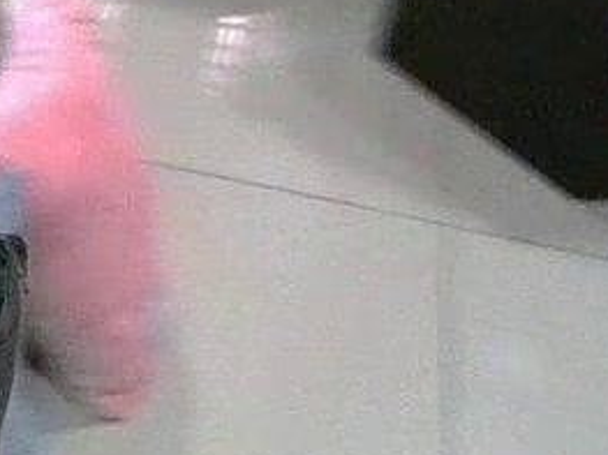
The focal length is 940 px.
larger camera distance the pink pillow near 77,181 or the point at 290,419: point at 290,419
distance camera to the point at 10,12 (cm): 77
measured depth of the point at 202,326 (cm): 100
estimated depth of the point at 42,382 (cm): 91
